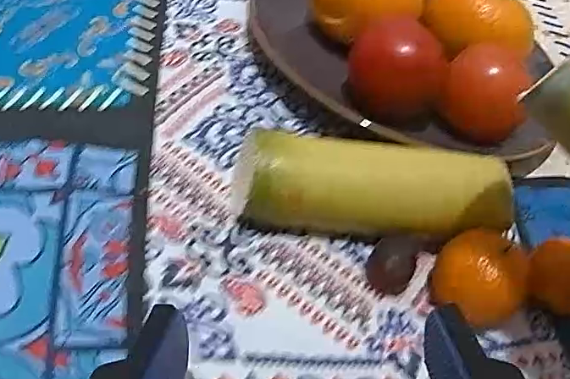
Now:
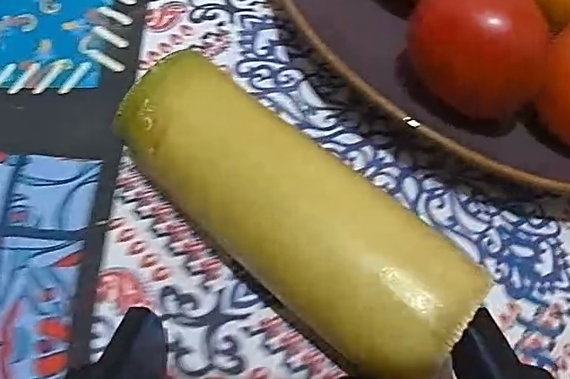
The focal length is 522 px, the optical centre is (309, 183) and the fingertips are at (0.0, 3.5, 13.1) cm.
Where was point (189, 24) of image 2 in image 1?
[192, 63]
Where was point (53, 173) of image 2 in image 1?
[104, 156]
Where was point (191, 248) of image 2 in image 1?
[209, 203]
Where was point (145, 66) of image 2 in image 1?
[162, 91]
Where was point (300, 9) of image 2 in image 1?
[276, 53]
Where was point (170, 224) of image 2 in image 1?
[193, 189]
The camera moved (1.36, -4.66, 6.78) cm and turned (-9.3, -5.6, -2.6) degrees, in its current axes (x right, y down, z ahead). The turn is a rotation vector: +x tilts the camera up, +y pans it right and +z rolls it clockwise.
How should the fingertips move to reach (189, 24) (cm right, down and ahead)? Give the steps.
Same point in image 1: (192, 63)
Lens distortion: small
Corrected for the turn = (192, 63) rotated by (9.3, 5.6, 2.6) degrees = (248, -32)
Parallax in x = 248 - 189 = 59 px
Pixels from centre = 248 - 309 = -61 px
Depth = (focal length * move right - pixels from centre * move ahead) / parallax = (522 * 1.36 - (-61) * 6.78) / 59 = (709.92 - (-413.58)) / 59 = 1123.5 / 59 = 19.0 cm
Right of the camera ~ -4.6 cm
Down from the camera ~ -6.1 cm
Offset = (right, down, depth) - fingertips = (-4.6, -6.1, 19.0) - (0.0, 3.5, 13.1) = (-4.6, -9.6, 5.9) cm
Is that point where the fingertips would close? no
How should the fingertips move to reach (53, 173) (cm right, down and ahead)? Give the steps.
Same point in image 1: (104, 156)
Lens distortion: large, but it has little effect on this depth
Corrected for the turn = (104, 156) rotated by (9.3, 5.6, 2.6) degrees = (160, 64)
Parallax in y = 64 - 173 = -109 px
Pixels from centre = 64 - 183 = -119 px
Depth = (focal length * move down - pixels from centre * move ahead) / parallax = (522 * (-4.66) - (-119) * 6.78) / (-109) = (-2432.52 - (-806.82)) / (-109) = -1625.7 / (-109) = 14.9 cm
Right of the camera ~ -8.0 cm
Down from the camera ~ -0.3 cm
Offset = (right, down, depth) - fingertips = (-8.0, -0.3, 14.9) - (0.0, 3.5, 13.1) = (-8.0, -3.8, 1.8) cm
Is that point where the fingertips would close? no
